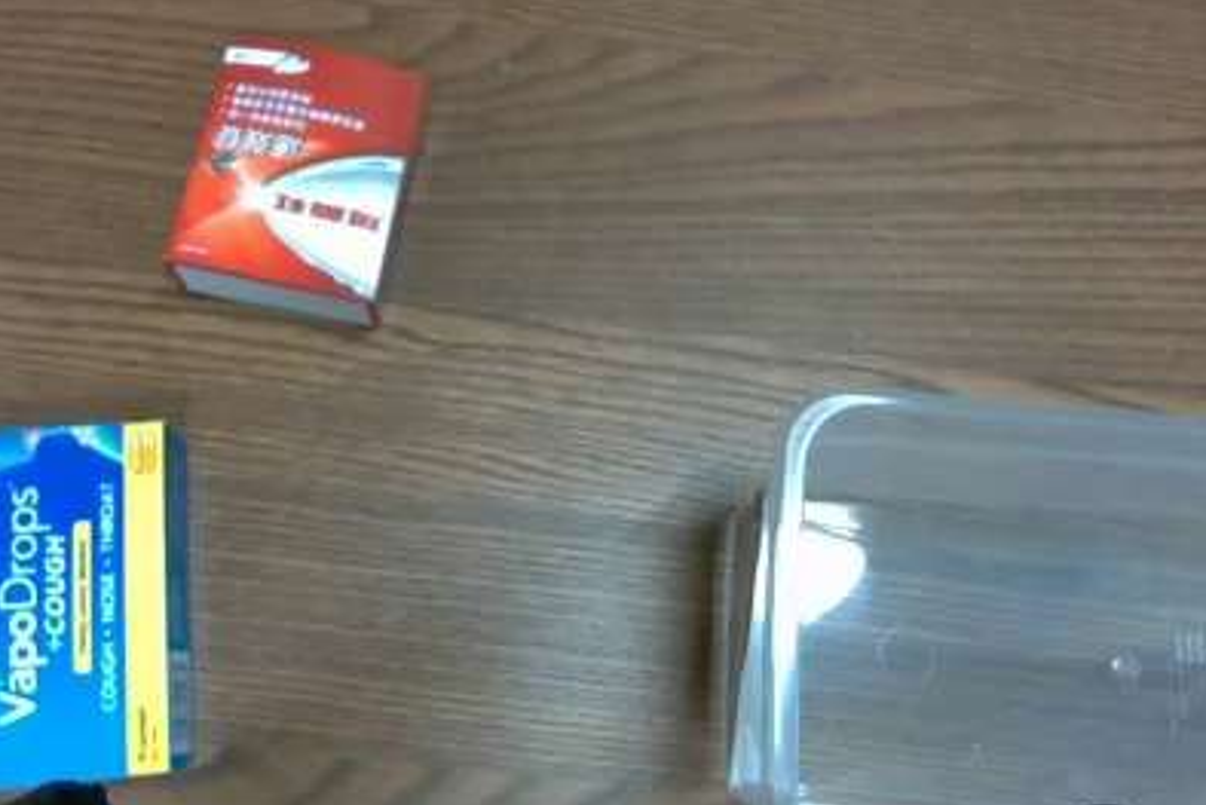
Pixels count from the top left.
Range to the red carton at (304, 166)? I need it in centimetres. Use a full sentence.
Relative to the camera, the red carton at (304, 166) sits at a depth of 33.6 centimetres.
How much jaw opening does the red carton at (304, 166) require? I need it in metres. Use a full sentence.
The real-world width of the red carton at (304, 166) is close to 0.070 metres.
